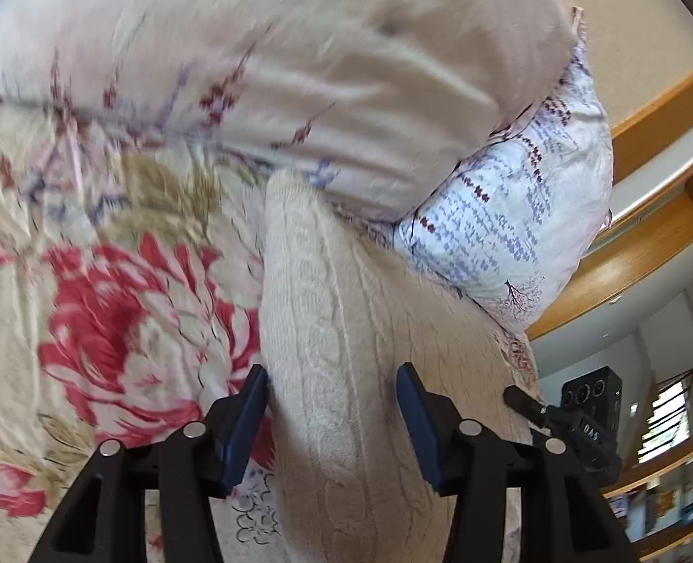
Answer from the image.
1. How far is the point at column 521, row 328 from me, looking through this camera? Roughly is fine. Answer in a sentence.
The depth is 18 inches.
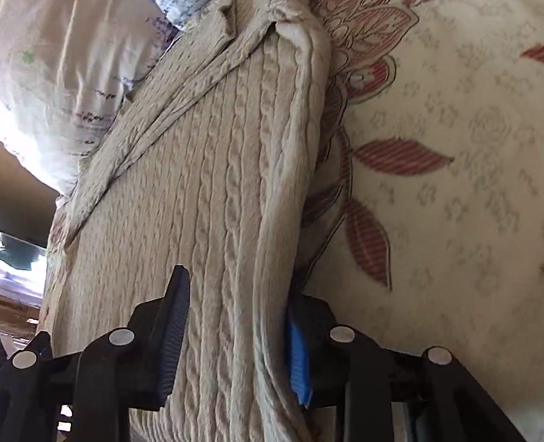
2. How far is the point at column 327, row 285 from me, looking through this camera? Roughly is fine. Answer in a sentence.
The depth is 5 inches.
